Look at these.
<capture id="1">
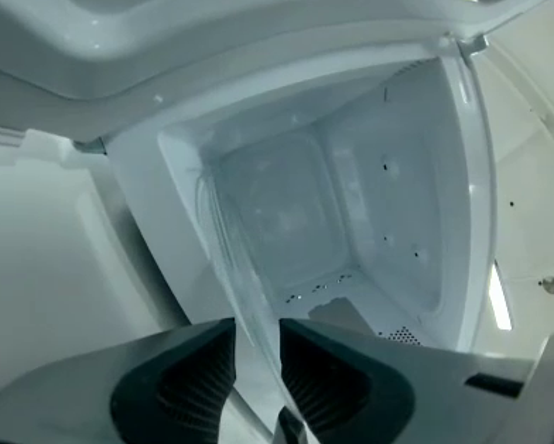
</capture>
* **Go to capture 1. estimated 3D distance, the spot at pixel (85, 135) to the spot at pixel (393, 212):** 0.289m.
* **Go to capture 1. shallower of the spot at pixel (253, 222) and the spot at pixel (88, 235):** The spot at pixel (88, 235).
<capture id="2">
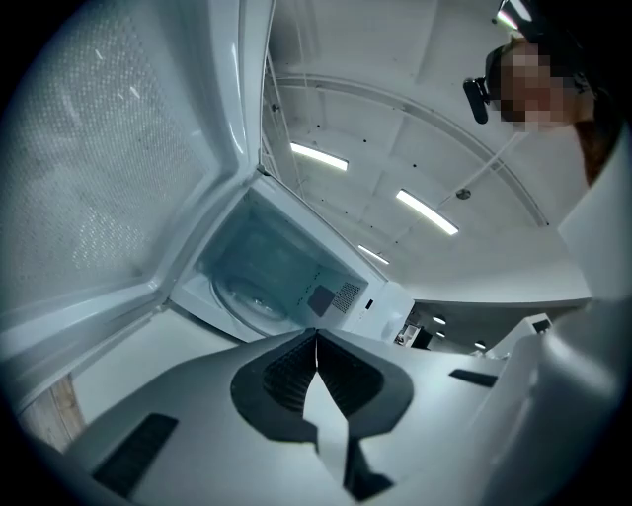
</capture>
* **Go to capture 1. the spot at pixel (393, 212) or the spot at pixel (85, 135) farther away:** The spot at pixel (393, 212).
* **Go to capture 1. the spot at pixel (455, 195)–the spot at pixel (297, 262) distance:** 0.284m.
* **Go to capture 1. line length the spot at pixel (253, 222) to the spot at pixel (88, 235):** 0.277m.
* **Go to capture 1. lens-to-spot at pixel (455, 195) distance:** 0.131m.
